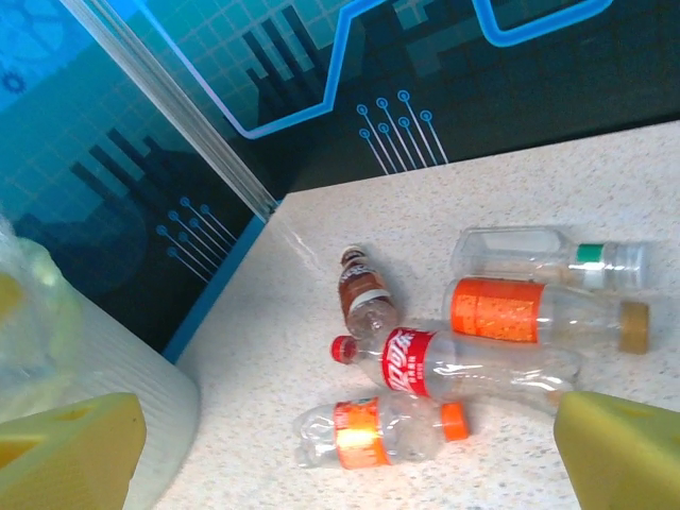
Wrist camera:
In the comparison between the orange cap at (x=455, y=422) and the spot at pixel (x=244, y=296), the closer to the camera is the orange cap at (x=455, y=422).
The red-labelled bottle at (x=457, y=363) appears at a camera distance of 13.8 inches.
Along the camera's viewing axis, the spot at pixel (x=425, y=346) is 14.3 inches out.
The distance between the lens and the spot at pixel (x=657, y=217) is 15.6 inches.
